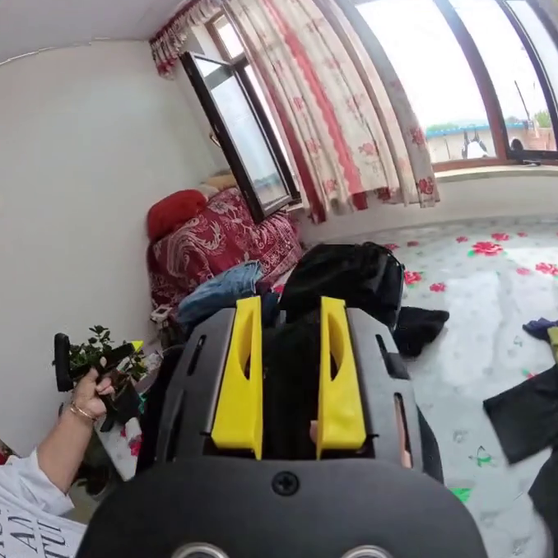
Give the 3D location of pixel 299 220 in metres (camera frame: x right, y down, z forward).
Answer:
(0.196, -0.544, 2.121)

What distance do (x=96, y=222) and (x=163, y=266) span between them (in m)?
0.594

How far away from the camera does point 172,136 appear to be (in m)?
1.775

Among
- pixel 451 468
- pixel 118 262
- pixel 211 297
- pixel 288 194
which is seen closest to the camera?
pixel 451 468

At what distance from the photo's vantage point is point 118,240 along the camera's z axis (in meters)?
1.441

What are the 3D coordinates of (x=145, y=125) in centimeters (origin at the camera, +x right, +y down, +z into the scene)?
(-111.9, -134.3, 154.2)

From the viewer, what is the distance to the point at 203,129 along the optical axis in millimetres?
2035

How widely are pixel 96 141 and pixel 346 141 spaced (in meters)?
1.863

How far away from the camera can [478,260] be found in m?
1.070

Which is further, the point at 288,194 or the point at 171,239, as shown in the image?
the point at 288,194

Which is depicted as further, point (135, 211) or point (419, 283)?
point (135, 211)

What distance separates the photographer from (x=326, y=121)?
1.536m

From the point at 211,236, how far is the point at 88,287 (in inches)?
36.79

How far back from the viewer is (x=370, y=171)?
1609 mm

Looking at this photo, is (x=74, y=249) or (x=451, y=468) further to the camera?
(x=74, y=249)

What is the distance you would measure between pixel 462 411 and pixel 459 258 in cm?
103.3

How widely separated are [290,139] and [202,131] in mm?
1019

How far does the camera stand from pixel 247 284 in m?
0.925

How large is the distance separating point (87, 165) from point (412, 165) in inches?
90.72

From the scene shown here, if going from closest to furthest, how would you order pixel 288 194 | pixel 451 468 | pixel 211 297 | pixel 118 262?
pixel 451 468 < pixel 211 297 < pixel 118 262 < pixel 288 194

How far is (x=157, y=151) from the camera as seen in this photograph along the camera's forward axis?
166.4cm

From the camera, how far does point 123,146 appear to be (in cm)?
141.2

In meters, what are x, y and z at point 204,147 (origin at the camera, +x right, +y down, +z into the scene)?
(-0.737, -1.339, 2.069)
